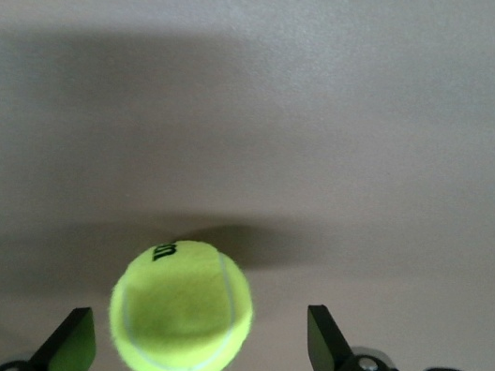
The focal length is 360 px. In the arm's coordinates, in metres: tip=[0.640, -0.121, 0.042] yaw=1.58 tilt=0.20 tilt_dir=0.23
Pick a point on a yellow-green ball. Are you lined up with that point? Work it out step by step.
Yellow-green ball: pixel (181, 313)
Going straight down, the gripper lands at: (201, 313)
Error right in the picture ≈ -0.008 m
Error up in the picture ≈ 0.007 m
Picture right, in the arm's axes = (cos(yaw), sin(yaw)) = (cos(1.58), sin(1.58)) = (-0.009, 1.000)
Picture up, in the arm's axes = (-sin(yaw), cos(yaw)) = (-1.000, -0.009)
Move = error right × picture right + error up × picture up = -0.008 × (-0.009, 1.000) + 0.007 × (-1.000, -0.009) = (-0.007, -0.008) m
New position = tip + move = (0.640, -0.121) + (-0.007, -0.008) = (0.633, -0.129) m
Length of the move = √((-0.007)² + (-0.008)²) = 0.011 m
Lined up (within 0.02 m)? 0.011 < 0.02, so yes
